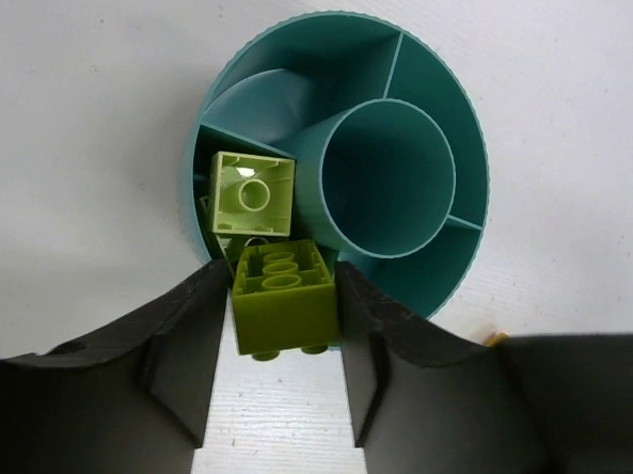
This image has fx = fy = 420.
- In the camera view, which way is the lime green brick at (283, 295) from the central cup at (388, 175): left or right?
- left
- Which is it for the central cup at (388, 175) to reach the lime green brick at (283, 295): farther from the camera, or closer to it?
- closer
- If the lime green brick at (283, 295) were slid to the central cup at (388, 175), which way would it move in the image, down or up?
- up
